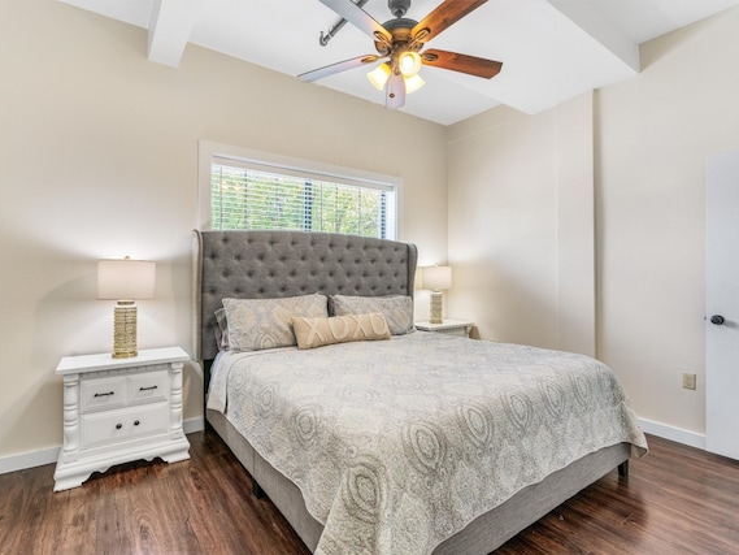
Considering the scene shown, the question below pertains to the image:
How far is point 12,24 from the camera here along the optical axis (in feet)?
7.63

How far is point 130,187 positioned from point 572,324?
12.2ft

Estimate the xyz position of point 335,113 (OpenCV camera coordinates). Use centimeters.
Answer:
(-33, -157, 365)

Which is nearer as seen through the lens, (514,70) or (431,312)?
(514,70)

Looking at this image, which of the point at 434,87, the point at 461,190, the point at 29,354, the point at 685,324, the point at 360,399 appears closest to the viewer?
the point at 360,399

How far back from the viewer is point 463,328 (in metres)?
4.13

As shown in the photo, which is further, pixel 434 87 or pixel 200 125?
pixel 434 87

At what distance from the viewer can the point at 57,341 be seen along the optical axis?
2.45 m

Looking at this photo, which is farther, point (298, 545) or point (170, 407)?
point (170, 407)

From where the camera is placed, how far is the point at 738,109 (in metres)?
2.56

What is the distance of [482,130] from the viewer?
421 cm

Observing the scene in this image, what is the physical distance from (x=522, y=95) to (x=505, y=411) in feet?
9.43

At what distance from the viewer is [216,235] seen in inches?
113

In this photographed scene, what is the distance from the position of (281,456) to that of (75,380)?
56.5 inches

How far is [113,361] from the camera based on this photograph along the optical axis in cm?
228

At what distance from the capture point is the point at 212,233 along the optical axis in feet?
9.40

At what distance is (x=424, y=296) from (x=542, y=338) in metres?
1.28

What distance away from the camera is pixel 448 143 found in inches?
180

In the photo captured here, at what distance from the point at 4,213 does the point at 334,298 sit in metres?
2.20

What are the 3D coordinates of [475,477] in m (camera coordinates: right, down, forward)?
(0.39, 0.74, 1.41)

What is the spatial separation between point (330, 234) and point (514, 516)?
2.50 meters

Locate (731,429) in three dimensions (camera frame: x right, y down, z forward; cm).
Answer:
(238, 100, 254)

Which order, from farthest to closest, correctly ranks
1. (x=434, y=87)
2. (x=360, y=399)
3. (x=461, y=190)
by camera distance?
(x=461, y=190) → (x=434, y=87) → (x=360, y=399)
